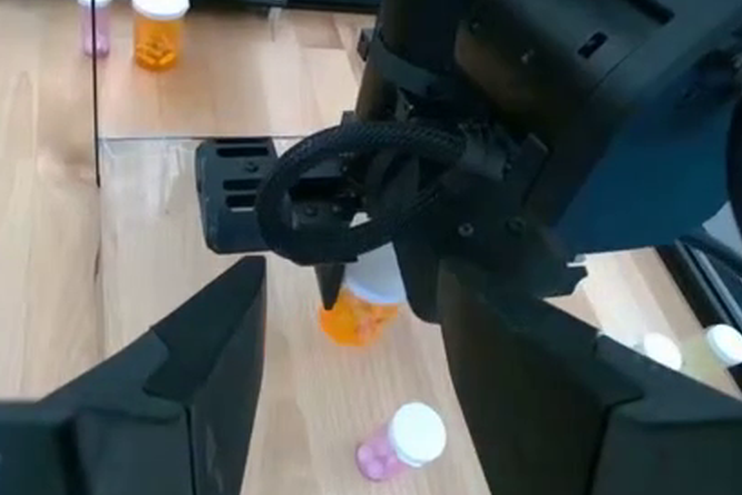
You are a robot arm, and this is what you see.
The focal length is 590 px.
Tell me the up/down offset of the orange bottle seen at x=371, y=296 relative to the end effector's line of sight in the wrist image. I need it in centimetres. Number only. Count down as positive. 10.1
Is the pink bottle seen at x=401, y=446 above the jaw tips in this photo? no
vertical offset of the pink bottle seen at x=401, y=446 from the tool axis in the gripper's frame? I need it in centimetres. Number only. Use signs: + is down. 14.9
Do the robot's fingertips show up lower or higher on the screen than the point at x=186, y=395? higher
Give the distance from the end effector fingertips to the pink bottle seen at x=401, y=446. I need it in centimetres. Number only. 19.3
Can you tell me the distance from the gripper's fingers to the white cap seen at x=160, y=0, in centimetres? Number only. 41.8
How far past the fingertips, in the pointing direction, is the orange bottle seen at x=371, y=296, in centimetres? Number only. 16.8
